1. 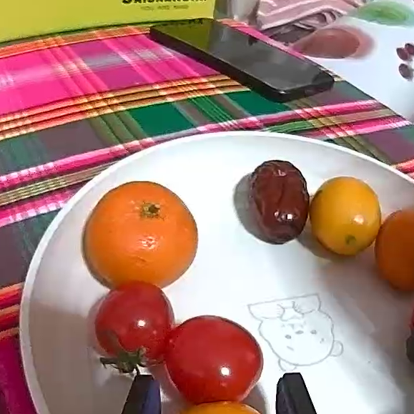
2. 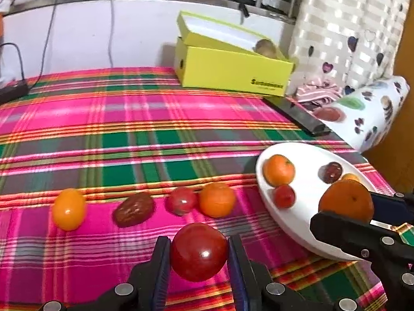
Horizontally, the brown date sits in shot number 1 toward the right.
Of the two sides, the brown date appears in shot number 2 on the left.
